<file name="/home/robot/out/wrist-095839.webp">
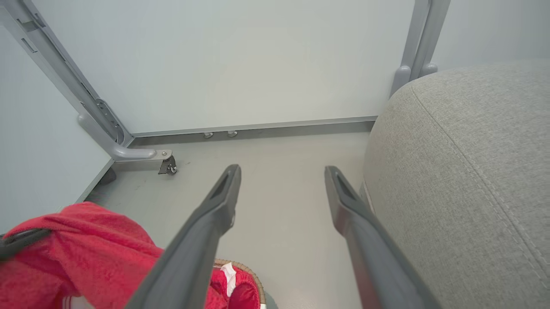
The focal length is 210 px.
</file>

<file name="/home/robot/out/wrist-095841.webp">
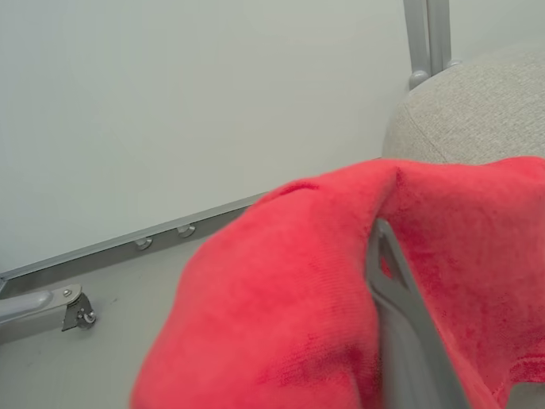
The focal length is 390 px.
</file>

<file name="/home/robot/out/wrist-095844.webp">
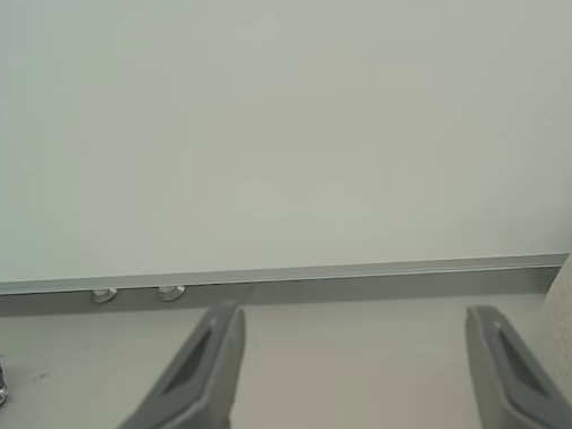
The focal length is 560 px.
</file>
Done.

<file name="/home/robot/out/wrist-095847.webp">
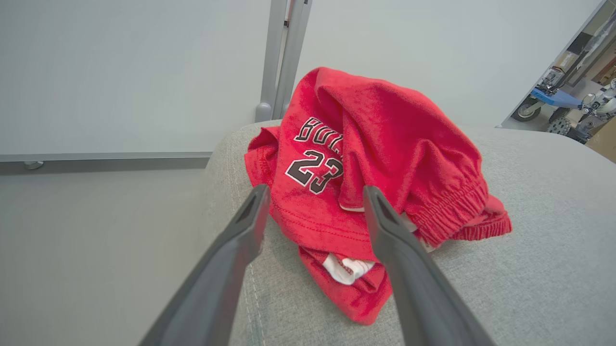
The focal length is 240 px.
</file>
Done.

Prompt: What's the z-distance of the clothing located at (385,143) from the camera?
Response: 154 millimetres.

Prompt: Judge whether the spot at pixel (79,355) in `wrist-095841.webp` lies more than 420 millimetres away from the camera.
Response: Yes.

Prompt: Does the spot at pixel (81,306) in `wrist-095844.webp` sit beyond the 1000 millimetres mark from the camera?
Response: No.

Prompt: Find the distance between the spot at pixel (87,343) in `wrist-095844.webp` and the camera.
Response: 753 millimetres.

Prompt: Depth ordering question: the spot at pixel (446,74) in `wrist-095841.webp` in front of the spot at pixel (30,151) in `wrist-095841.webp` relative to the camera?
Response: Yes.

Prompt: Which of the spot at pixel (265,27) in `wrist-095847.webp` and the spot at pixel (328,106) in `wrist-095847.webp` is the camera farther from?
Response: The spot at pixel (265,27) in `wrist-095847.webp`.

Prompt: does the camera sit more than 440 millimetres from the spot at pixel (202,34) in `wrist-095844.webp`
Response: Yes.

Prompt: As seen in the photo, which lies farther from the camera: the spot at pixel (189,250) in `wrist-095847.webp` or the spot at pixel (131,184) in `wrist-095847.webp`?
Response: The spot at pixel (131,184) in `wrist-095847.webp`.

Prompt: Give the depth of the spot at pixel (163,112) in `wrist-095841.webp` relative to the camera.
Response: 711 millimetres.

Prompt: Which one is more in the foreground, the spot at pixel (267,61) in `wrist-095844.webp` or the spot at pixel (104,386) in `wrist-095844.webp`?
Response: The spot at pixel (267,61) in `wrist-095844.webp`.

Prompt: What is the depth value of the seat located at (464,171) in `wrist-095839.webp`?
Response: 208 millimetres.

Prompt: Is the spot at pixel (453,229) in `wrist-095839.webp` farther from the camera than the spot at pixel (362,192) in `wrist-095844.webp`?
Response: No.

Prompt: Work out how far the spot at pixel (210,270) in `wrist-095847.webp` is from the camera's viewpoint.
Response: 66 millimetres.

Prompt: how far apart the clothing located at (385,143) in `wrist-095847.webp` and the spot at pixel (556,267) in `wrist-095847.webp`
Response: 248 millimetres.

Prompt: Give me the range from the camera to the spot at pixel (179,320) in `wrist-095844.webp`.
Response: 765 millimetres.

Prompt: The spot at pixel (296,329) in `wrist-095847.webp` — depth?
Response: 163 millimetres.

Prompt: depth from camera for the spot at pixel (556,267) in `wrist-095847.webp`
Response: 230 millimetres.

